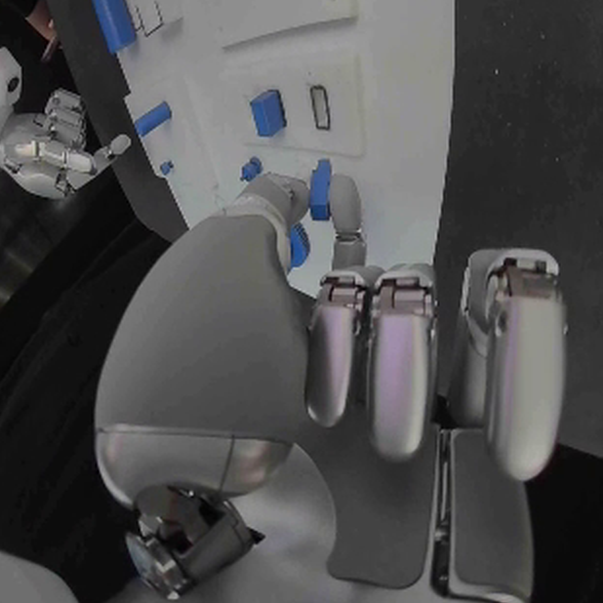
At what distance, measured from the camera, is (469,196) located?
0.137m

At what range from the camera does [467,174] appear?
0.428 ft

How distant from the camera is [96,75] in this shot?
1.012 feet

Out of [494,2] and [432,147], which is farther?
[432,147]

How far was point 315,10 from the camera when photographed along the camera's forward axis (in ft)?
0.341

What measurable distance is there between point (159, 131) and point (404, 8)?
28.7 cm

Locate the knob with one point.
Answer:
[319, 190]

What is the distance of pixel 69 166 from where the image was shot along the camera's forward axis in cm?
19.9

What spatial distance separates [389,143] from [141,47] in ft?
0.939

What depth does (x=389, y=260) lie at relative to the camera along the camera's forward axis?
20.5 cm

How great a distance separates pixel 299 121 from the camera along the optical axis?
161 mm

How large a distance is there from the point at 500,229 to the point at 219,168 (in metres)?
0.265

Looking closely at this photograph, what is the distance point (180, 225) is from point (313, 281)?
0.289m

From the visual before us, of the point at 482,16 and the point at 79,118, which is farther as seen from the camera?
the point at 79,118

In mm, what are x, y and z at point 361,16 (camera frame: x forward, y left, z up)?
(101, -33, 116)

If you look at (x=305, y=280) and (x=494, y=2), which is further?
(x=305, y=280)

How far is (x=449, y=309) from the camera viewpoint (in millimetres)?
202

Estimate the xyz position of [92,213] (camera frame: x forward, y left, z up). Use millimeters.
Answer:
(1031, 1038, 302)
